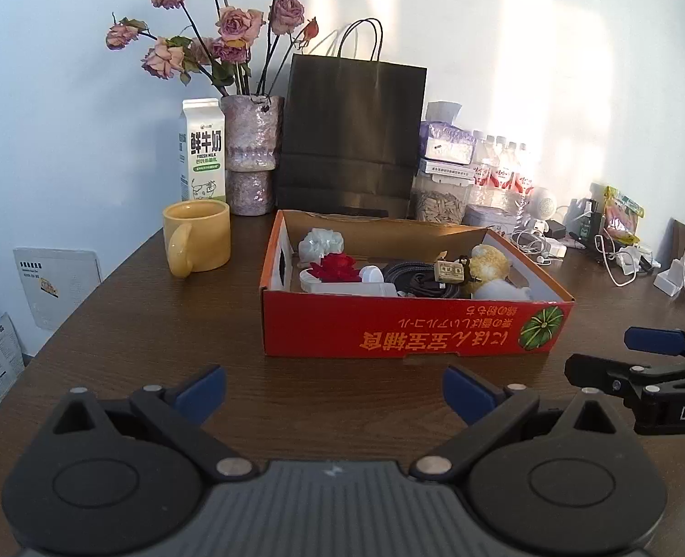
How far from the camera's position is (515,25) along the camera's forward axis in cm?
56.1

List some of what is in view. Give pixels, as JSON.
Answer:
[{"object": "cable", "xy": [421, 278]}]

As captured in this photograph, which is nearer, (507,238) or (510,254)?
(510,254)

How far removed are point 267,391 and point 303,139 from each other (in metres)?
0.482

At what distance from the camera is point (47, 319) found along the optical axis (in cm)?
87.8

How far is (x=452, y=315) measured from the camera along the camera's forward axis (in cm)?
29.6

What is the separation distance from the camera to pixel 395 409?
0.261 meters

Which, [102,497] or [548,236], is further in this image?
[548,236]

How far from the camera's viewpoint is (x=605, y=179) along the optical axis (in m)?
0.735

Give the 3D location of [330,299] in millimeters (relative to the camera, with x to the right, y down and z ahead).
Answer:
(-10, 16, 273)

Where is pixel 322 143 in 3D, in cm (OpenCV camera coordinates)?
(-3.6, -25.3, 60.1)

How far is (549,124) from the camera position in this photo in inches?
26.58

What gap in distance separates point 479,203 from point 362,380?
23.04 inches

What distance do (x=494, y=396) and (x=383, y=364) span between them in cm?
22.1

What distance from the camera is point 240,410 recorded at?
0.243 metres

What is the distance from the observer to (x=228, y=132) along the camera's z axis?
567 millimetres

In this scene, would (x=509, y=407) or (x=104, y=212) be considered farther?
(x=104, y=212)

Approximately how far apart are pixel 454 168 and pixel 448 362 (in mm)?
400
